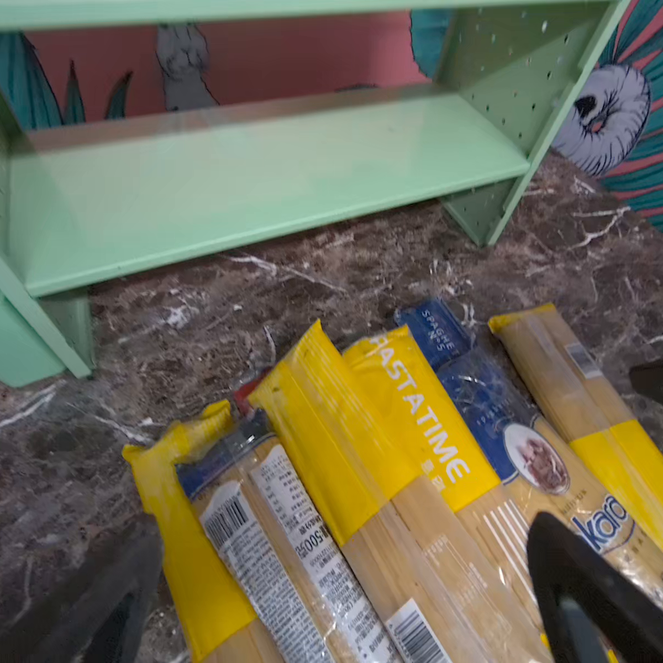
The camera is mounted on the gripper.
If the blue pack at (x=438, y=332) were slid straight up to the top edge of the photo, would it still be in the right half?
Yes

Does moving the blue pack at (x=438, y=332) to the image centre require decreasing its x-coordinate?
Yes

